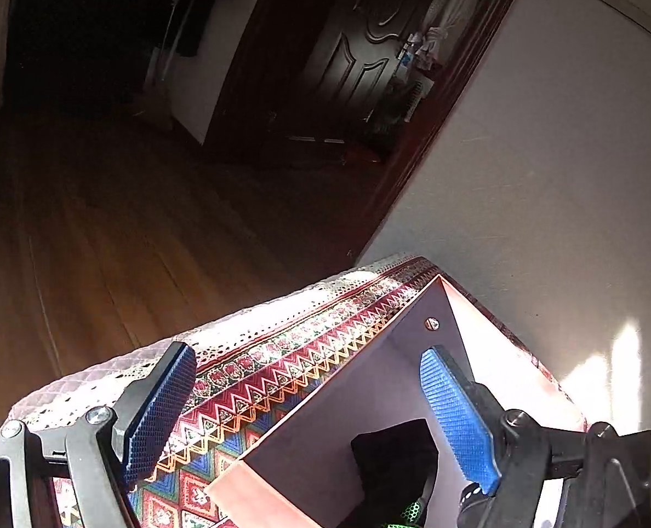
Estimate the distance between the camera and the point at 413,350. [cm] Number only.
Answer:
39.5
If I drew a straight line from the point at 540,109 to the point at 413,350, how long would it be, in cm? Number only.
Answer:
58.4
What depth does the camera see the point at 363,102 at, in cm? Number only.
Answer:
180.1
